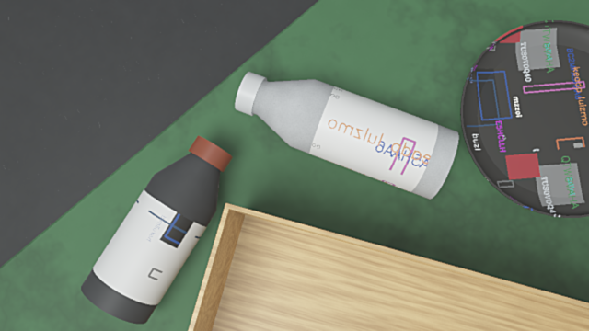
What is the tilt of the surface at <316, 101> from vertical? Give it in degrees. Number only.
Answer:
79
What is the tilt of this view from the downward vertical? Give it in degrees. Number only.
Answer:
8
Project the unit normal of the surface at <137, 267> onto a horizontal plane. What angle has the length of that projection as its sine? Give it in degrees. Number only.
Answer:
13
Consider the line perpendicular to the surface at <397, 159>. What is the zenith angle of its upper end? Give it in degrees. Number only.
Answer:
30
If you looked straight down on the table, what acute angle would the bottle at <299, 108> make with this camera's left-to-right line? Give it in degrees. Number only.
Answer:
21
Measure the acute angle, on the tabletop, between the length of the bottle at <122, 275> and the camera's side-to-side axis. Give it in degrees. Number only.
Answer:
59
